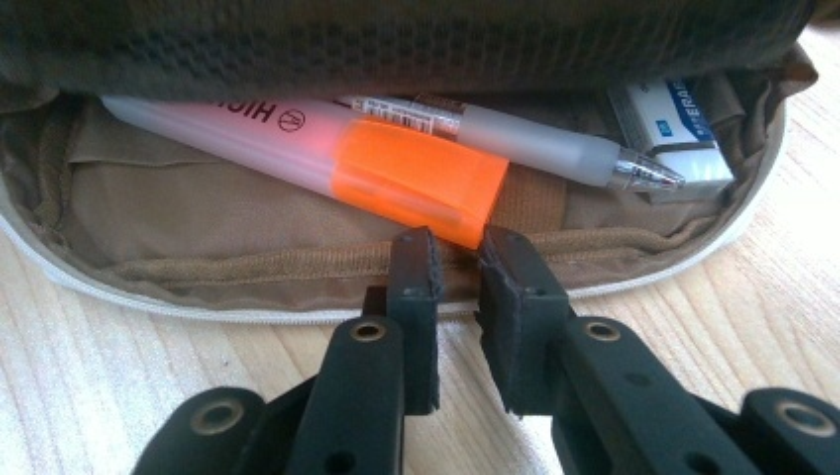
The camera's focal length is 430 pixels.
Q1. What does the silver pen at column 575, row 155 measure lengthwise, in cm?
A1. 8.1 cm

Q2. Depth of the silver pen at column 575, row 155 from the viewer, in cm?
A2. 9.7 cm

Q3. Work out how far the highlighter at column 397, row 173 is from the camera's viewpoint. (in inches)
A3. 3.8 in

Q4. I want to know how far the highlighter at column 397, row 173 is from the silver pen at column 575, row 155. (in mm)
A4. 41 mm

